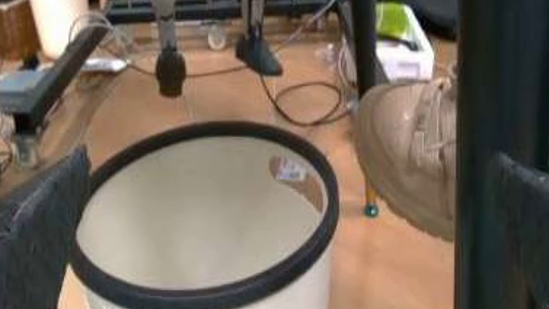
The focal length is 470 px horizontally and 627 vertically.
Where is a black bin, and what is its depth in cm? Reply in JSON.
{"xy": [207, 293], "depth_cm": 31.3}
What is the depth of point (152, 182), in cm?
48.9
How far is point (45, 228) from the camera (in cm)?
9.5
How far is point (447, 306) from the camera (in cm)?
89.2
